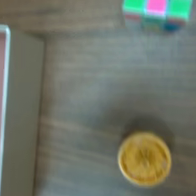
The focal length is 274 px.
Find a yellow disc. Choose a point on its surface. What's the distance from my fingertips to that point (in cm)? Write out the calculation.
Where the fingertips would meet: pixel (82, 185), depth ~ 9.5 cm
Yellow disc: pixel (143, 159), depth ~ 26.4 cm
Forward = object depth - fingertip depth = 26.4 - 9.5 = 16.9 cm
Right of the fingertips ~ 5.9 cm
Down from the fingertips ~ 3.7 cm
Total distance = sqrt(forward**2 + right**2 + down**2) = sqrt(16.9**2 + 5.9**2 + 3.7**2) = 18.3 cm
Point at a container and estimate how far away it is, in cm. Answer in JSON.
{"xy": [20, 110], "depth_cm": 24.6}
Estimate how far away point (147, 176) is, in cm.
26.4
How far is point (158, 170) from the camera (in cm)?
26.2
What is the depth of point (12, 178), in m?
0.243
